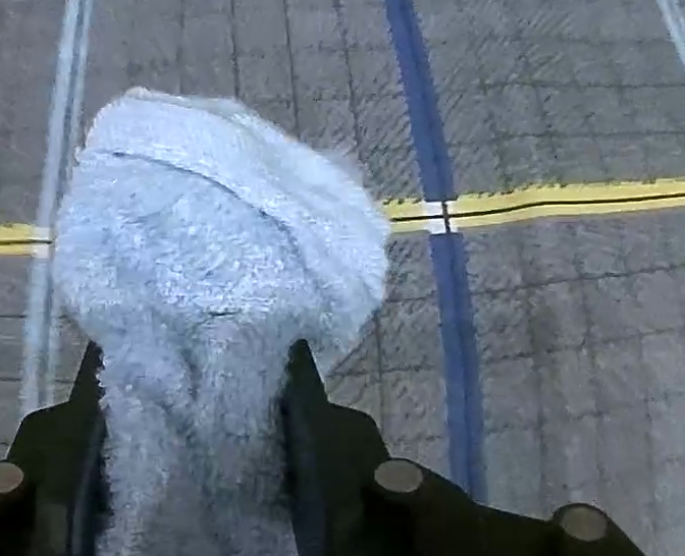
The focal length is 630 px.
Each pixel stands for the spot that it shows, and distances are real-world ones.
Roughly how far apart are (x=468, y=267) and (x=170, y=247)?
0.272ft

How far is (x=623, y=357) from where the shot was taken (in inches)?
6.08

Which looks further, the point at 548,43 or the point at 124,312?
the point at 548,43

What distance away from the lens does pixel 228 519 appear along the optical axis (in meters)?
0.094

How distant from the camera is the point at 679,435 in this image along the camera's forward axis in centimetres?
14.9

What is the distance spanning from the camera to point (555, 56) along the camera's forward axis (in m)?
0.180

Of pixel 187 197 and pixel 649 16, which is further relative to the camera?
pixel 649 16

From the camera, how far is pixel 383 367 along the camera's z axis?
0.494 ft

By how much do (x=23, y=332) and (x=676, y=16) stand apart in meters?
0.235

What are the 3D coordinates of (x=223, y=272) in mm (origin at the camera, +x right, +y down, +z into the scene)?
(-20, -1, 106)

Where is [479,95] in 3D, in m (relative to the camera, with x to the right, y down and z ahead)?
(0.041, -0.051, 0.175)

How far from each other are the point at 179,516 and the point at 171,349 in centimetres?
2.8

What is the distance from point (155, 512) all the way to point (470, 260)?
10.3cm

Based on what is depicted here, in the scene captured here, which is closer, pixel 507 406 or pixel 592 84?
pixel 507 406

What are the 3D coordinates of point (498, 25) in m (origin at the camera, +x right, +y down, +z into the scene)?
(0.052, -0.076, 0.182)

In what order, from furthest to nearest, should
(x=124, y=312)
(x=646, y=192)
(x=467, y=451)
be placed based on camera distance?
(x=646, y=192), (x=467, y=451), (x=124, y=312)

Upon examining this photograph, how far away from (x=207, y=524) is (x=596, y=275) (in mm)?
118

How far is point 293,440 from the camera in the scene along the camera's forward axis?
9.6 cm

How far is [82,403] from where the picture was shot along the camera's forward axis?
0.299ft

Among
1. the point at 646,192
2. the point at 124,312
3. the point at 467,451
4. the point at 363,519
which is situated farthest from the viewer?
the point at 646,192

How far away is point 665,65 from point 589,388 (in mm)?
110

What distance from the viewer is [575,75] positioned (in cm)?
17.9

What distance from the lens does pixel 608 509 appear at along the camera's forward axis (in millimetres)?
143
